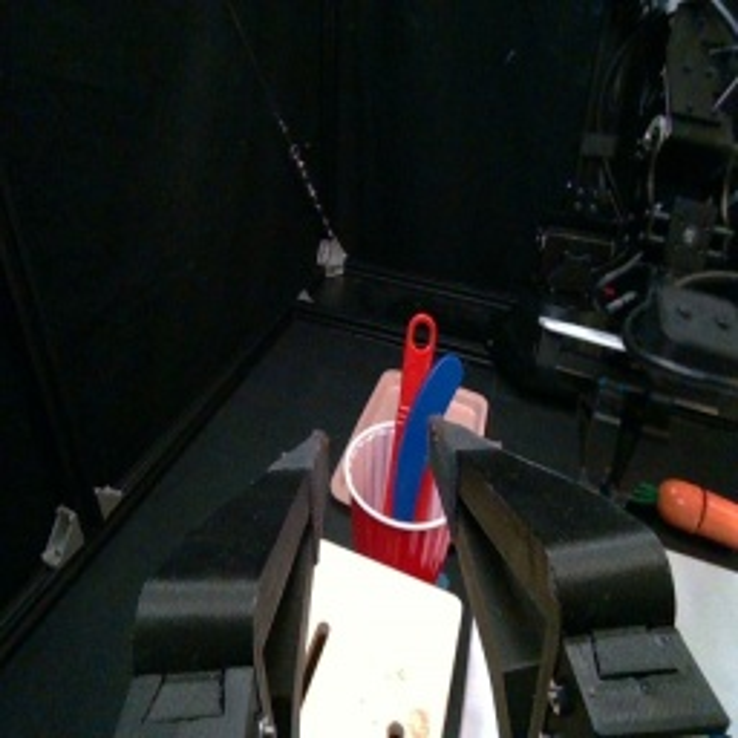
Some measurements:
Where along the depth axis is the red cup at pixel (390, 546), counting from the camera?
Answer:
approximately 0.324 m
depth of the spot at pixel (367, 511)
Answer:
approximately 0.324 m
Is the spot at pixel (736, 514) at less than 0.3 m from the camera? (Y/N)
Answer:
N
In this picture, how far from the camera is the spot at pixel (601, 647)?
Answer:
approximately 0.070 m
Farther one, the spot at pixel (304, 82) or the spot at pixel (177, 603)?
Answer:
the spot at pixel (304, 82)
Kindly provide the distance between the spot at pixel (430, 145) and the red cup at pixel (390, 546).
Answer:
approximately 0.631 m
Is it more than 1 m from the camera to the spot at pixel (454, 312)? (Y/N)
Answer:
N
